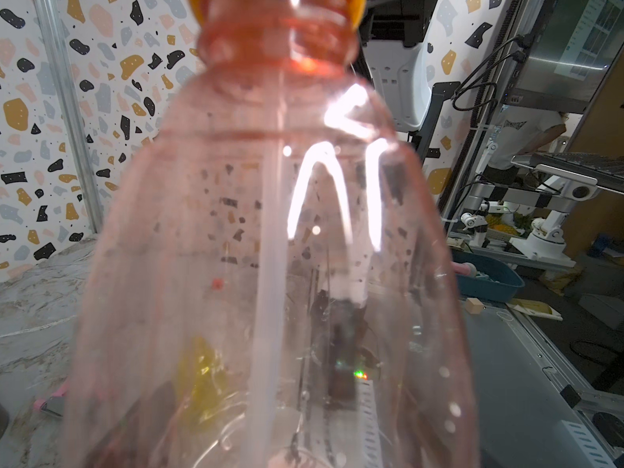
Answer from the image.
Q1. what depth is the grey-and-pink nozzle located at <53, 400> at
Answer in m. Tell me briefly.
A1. 0.359 meters or so.

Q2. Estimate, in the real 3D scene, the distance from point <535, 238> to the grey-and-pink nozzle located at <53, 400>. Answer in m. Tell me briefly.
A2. I'd say 1.463 meters.

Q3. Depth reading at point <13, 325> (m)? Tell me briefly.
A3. Around 0.452 meters.

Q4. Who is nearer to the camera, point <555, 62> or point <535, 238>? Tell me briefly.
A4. Point <555, 62> is nearer the lens.

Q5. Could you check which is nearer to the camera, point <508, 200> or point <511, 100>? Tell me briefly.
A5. Point <511, 100> is closest.

